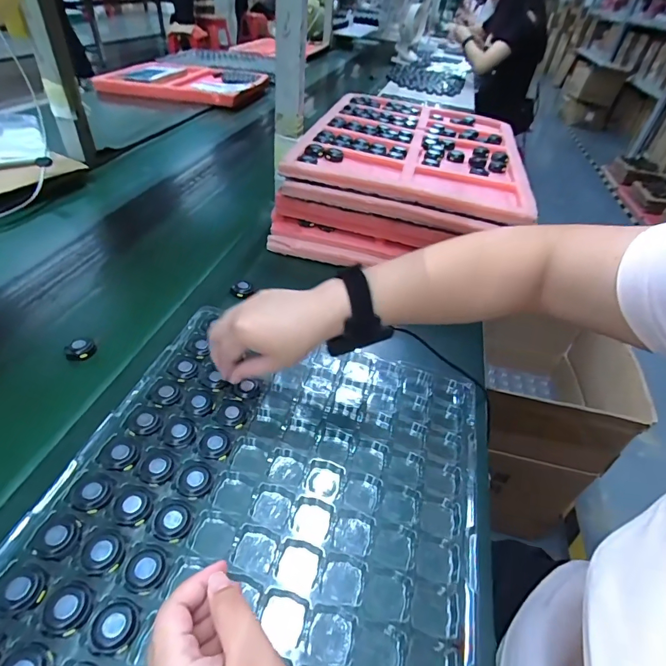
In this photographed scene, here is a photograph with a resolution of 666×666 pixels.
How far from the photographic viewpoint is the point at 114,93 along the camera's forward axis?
1.415m

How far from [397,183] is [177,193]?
1.611 feet

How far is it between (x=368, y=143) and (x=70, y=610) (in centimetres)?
72.7

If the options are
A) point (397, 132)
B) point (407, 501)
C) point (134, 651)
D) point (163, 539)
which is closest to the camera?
point (134, 651)

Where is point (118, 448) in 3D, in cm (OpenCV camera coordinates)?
(-19.5, 10.5, 36.9)

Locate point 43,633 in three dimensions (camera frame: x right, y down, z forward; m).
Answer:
(-0.192, 0.200, 0.269)

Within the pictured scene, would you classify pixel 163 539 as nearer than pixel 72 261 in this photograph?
Yes

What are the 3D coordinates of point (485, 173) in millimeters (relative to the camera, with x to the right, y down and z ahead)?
(254, -266, 673)

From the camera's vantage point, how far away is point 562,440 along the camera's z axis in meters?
0.836

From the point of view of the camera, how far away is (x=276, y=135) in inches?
28.66

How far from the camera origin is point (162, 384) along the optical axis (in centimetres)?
42.7

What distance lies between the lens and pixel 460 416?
45.7cm

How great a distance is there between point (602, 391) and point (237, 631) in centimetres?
115.5

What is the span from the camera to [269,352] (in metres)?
0.371

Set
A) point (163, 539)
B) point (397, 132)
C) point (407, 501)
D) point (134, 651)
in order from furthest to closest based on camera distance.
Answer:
1. point (397, 132)
2. point (407, 501)
3. point (163, 539)
4. point (134, 651)

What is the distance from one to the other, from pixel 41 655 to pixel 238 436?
197 millimetres

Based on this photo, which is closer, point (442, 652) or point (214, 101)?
point (442, 652)

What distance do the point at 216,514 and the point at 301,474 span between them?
8.4cm

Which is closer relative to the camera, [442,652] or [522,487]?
[442,652]

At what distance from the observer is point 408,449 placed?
413mm

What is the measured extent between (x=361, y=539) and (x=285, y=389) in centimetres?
17.6

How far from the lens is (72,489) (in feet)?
1.105

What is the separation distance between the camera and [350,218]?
0.624 m
